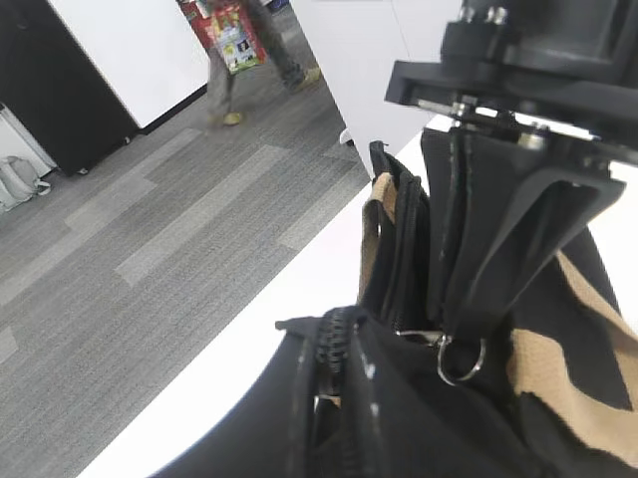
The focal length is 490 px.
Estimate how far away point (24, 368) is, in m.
1.792
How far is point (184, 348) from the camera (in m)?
1.505
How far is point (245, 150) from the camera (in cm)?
239.3
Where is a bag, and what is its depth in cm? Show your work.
Position in the image: (21, 181)
Edge pixels: (10, 156), (27, 199)
Size in pixels = sqrt((27 - 10)**2 + (199 - 156)**2) = 46 px
Physical size ~ 29.2 cm
Depth = focal length * physical size / size in pixels = 490 * 29.2 / 46 = 311.0 cm
